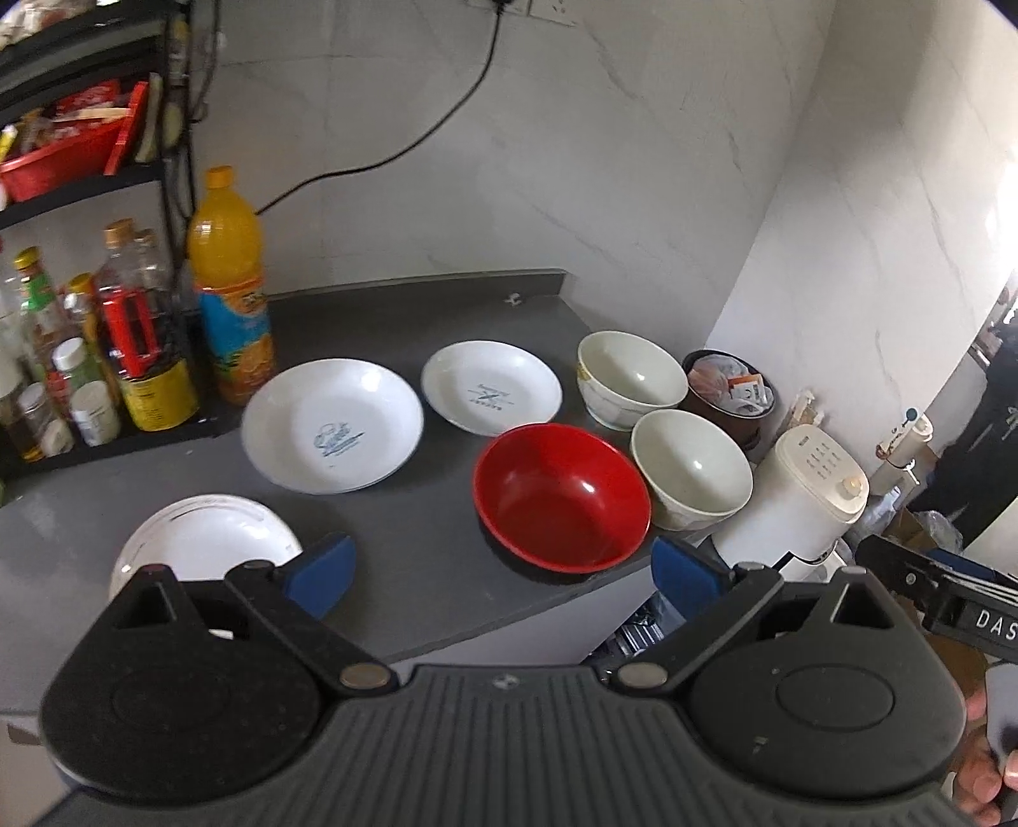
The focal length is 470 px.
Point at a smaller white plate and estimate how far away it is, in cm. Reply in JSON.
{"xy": [491, 387], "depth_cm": 63.1}
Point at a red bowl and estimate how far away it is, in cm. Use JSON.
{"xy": [560, 495], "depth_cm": 49.9}
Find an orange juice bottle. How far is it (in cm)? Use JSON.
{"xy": [233, 286], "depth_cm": 42.0}
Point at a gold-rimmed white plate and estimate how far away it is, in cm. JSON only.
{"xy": [203, 546], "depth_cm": 38.3}
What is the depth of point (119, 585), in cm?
30.8
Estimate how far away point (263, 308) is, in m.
0.474
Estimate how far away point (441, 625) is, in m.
0.402
